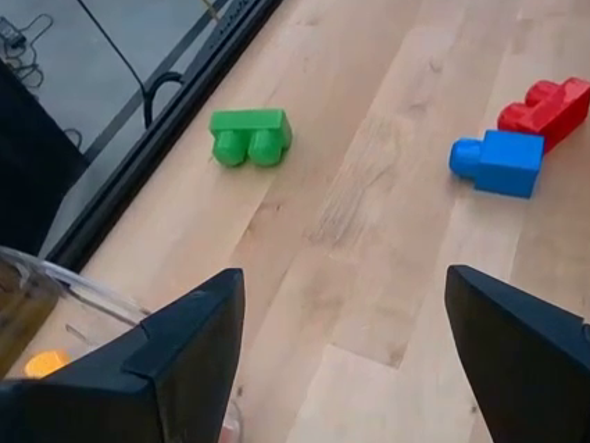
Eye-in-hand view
Operator: Can you measure point (x=79, y=164) to point (x=315, y=11) in cm? Tell me briefly.
Robot: 146.8 cm
Operator: depth of point (x=483, y=422)
I need it in cm. Tell me briefly.
Robot: 24.6 cm.
Operator: How far back from the lens is point (x=406, y=340) in cm? Tell me briefly.
Robot: 28.0 cm.
